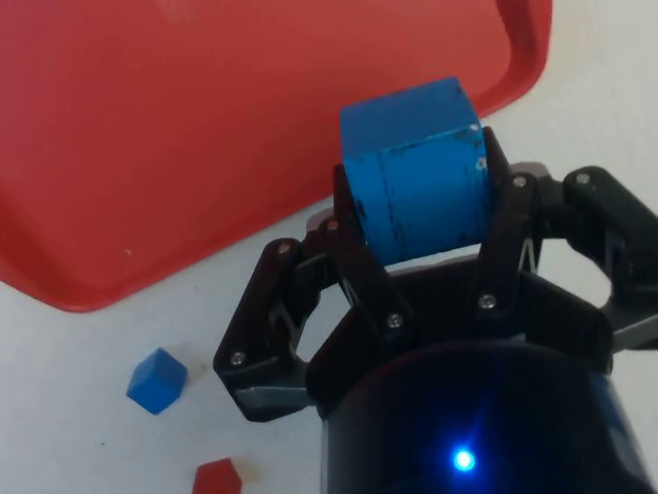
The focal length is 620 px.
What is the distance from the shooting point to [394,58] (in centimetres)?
36.3

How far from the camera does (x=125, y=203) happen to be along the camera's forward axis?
1.314 ft

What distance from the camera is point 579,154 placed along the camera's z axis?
398 millimetres

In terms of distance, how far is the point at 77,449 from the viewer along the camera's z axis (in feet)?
1.644

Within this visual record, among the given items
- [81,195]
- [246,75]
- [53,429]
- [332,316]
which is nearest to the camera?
[246,75]

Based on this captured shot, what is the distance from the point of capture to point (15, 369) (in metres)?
0.462

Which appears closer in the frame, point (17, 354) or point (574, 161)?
point (574, 161)

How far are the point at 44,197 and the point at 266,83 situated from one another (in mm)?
159

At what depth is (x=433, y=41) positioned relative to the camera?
0.359m

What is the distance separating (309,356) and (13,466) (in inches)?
10.29

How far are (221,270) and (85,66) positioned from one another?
0.495ft

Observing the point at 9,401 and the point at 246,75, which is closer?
the point at 246,75

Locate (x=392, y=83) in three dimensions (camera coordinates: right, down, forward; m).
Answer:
(0.036, -0.103, 0.370)

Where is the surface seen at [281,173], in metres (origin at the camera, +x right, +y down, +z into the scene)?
(-0.032, -0.053, 0.394)

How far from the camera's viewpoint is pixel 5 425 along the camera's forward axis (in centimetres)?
48.7

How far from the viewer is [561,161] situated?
399 mm

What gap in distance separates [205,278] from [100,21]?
0.563 ft

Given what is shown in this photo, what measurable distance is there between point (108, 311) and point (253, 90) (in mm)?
190

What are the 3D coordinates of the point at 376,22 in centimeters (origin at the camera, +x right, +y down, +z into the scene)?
(2.6, -13.2, 35.3)

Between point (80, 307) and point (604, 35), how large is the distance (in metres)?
0.366

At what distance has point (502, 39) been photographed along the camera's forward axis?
1.181ft

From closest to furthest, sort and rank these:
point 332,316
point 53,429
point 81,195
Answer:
point 81,195 < point 332,316 < point 53,429

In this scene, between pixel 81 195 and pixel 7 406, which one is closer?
pixel 81 195
